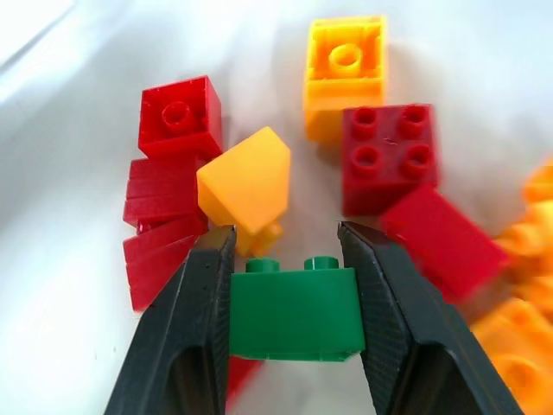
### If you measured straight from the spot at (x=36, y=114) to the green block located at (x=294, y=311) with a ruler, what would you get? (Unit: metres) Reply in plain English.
It comes to 0.177 m.

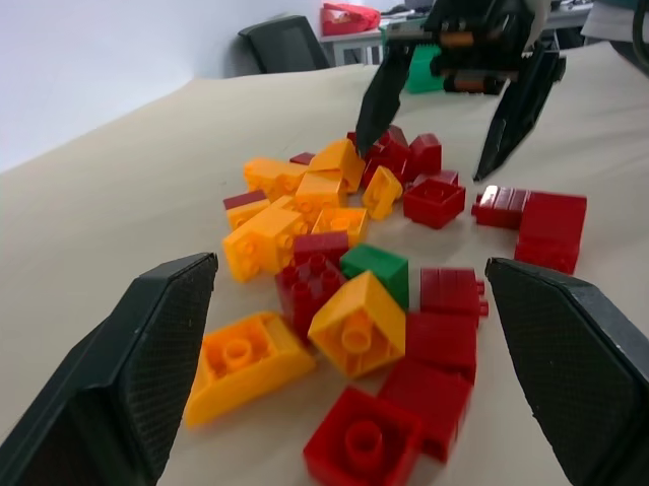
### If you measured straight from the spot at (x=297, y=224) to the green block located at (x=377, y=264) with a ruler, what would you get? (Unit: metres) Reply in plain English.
It comes to 0.073 m.

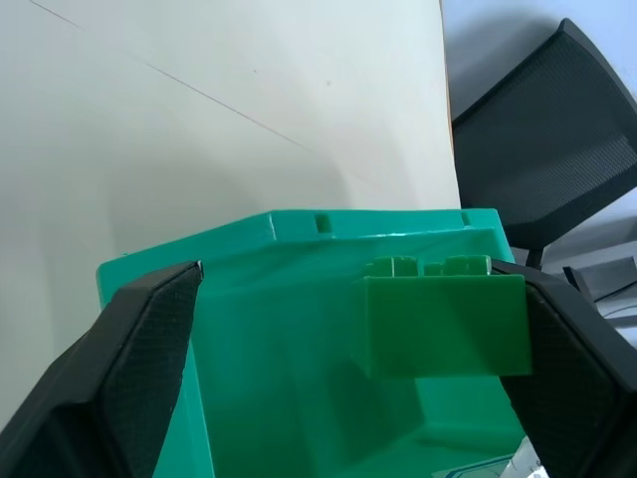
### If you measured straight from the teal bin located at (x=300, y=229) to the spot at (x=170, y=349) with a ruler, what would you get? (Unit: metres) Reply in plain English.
It comes to 0.058 m.

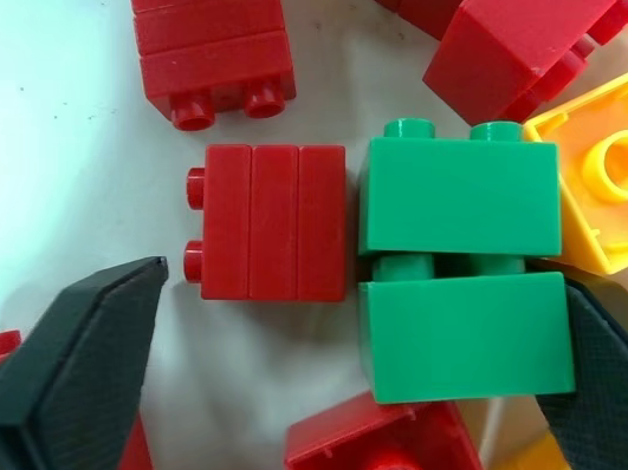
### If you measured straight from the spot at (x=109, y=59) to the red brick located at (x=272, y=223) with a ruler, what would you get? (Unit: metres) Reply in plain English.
It comes to 0.065 m.

